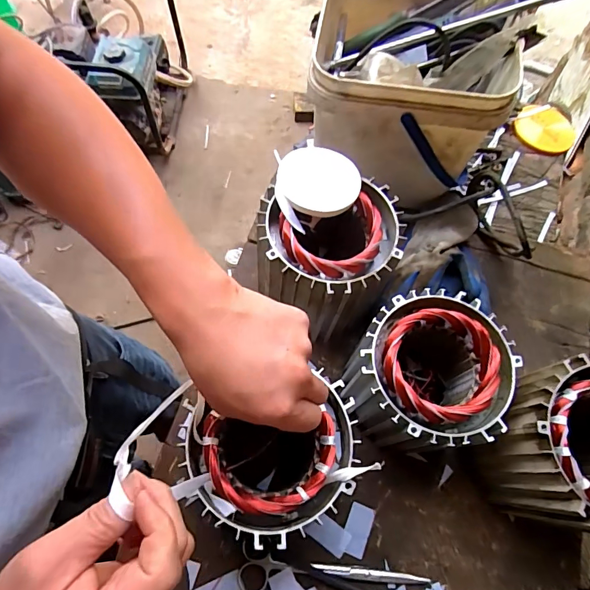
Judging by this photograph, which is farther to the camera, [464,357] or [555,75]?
[555,75]

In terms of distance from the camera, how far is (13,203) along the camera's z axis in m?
1.447

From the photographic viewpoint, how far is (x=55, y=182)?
0.268 metres

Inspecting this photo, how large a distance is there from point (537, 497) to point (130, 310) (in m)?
1.331

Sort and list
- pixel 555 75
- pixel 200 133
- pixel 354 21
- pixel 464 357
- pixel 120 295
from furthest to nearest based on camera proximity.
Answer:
1. pixel 200 133
2. pixel 120 295
3. pixel 555 75
4. pixel 354 21
5. pixel 464 357

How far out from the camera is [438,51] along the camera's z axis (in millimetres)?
461

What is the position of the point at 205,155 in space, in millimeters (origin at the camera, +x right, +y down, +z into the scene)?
(-369, -573, 1708)

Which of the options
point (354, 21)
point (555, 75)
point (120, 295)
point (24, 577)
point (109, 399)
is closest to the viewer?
point (24, 577)

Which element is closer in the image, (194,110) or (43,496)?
(43,496)

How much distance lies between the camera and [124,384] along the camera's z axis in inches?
19.31

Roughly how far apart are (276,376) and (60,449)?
190mm

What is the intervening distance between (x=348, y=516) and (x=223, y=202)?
4.393 feet

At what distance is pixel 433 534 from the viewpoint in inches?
17.04

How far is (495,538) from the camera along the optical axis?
43.1 centimetres

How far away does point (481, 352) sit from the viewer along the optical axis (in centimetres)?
38.1

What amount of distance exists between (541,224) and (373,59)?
33.3 centimetres

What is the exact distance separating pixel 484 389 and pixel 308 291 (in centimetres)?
17.9

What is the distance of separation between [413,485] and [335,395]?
196 millimetres

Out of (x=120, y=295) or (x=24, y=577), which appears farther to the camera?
(x=120, y=295)

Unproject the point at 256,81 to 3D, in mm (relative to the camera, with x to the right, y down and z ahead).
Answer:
(-201, -1118, 2185)

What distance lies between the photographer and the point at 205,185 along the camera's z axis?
163.4 cm

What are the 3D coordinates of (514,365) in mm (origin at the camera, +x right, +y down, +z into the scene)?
(197, 64, 372)

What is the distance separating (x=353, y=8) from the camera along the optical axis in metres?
0.518
